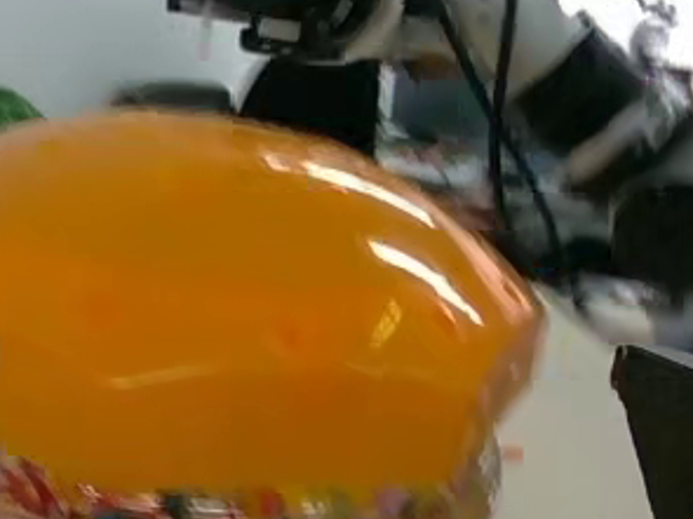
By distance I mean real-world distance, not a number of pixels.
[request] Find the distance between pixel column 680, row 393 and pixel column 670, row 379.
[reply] About 0.3 cm
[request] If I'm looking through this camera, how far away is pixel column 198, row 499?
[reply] About 13.3 cm
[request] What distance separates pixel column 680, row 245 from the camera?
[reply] About 42.8 cm
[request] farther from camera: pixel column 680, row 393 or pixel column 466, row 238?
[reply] Pixel column 466, row 238
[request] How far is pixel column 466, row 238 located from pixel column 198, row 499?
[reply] About 7.9 cm
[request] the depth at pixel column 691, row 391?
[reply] About 9.1 cm
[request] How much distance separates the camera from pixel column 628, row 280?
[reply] About 44.3 cm
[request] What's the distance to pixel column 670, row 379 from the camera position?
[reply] About 9.6 cm
